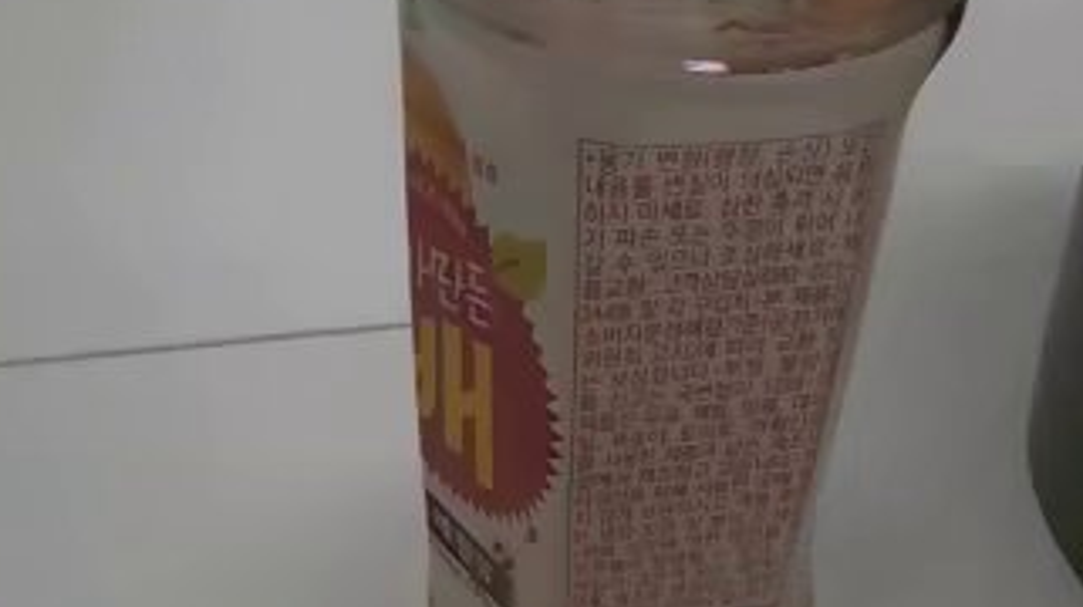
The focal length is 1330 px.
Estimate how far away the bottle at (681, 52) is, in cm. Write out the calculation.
Real span: about 6.1 cm
Opposite edges: (399, 52), (942, 52)
Apparent span = 942 - 399 = 543 px
Depth = focal length * real span / apparent span = 1330 * 6.1 / 543 = 14.9 cm
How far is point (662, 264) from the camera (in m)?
0.15
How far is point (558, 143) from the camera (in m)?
0.14
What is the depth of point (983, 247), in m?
0.35
